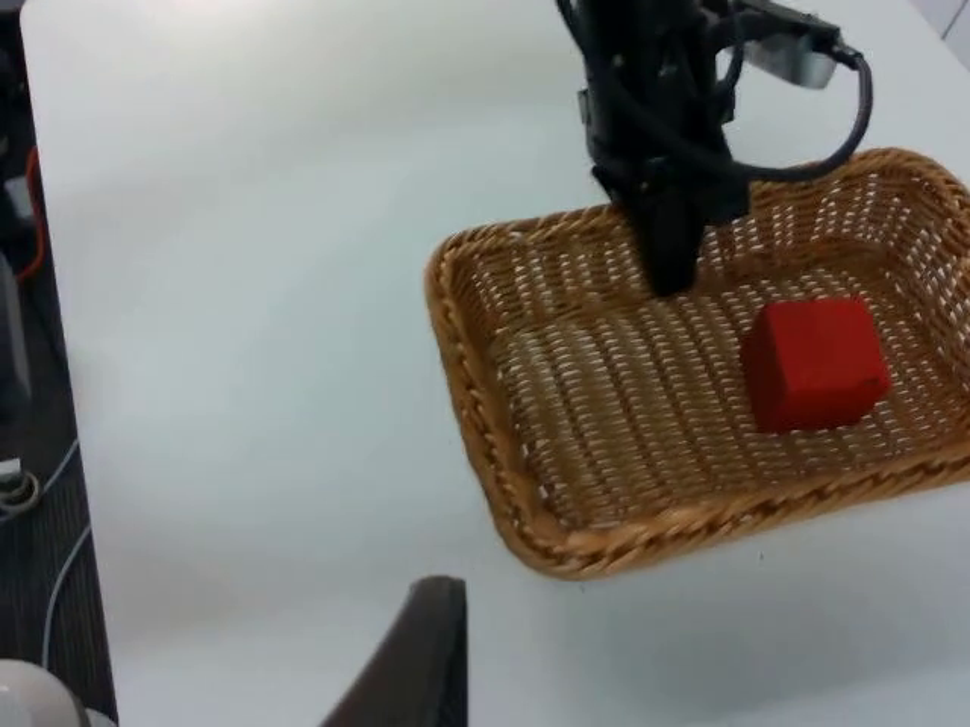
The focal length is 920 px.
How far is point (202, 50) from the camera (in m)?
0.659
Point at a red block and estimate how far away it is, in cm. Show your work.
Location: (816, 374)
Endpoints: (809, 299), (820, 428)
Size in the image = √((820 − 809)² + (428 − 299)²) = 129 px
True size ≈ 7.2 cm
Depth = focal length × true size ÷ size in the image = 920 × 7.2 ÷ 129 = 51.3 cm
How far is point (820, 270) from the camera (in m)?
0.581
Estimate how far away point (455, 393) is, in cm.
46.1
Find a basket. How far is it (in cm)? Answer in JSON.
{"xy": [617, 453], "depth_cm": 51.8}
